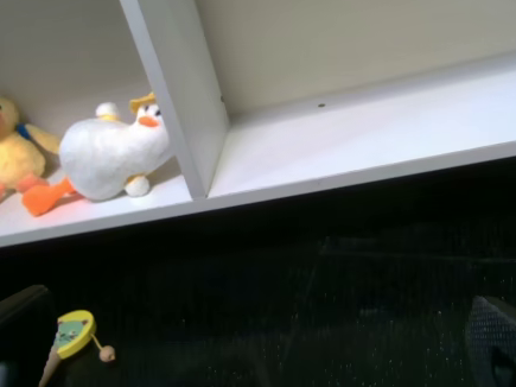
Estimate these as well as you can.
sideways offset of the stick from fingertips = left 146 millimeters
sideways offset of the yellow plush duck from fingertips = left 274 millimeters
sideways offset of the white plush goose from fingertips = left 119 millimeters
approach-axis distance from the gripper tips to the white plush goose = 234 millimeters
